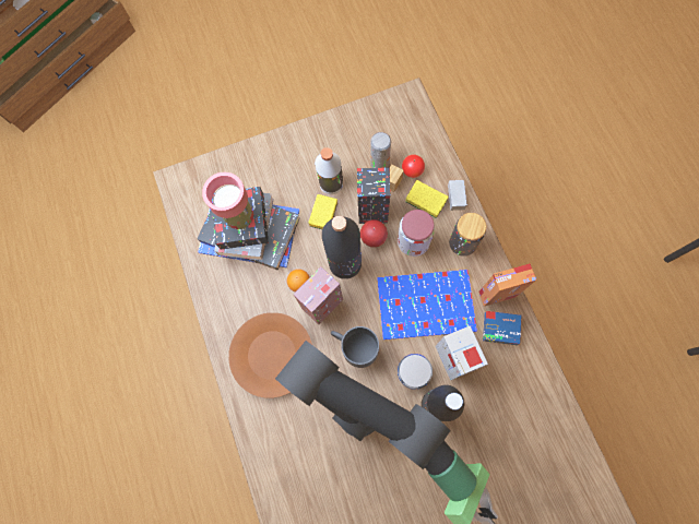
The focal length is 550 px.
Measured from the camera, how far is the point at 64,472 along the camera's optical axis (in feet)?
6.871

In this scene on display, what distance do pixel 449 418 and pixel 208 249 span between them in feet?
2.502

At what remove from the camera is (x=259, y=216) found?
136.7 centimetres

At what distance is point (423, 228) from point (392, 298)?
8.07 inches

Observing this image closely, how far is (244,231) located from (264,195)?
0.132m

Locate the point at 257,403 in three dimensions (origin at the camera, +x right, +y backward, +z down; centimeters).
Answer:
(-23.0, -136.0, 35.2)

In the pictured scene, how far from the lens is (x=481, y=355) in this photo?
120.7cm

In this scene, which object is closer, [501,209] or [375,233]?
[375,233]

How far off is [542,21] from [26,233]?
2.539 metres

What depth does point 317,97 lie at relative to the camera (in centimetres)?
251.4

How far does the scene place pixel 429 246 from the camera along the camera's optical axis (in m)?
1.458

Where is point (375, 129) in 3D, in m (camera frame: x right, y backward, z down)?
(0.073, -1.562, -0.380)

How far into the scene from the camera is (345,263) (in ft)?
4.266

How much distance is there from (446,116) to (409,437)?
1.798 metres

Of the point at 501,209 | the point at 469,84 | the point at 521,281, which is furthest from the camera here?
the point at 469,84

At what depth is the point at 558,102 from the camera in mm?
2464

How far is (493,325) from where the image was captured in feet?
4.474

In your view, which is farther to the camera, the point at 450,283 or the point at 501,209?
the point at 501,209

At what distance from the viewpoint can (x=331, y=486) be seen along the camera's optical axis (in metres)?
1.300

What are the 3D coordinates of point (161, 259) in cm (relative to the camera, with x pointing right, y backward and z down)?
(-80.1, -232.1, -1.2)

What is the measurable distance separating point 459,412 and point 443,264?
43.1 cm

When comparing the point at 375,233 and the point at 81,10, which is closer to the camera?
the point at 375,233

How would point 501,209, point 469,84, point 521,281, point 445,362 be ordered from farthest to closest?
point 469,84, point 501,209, point 445,362, point 521,281
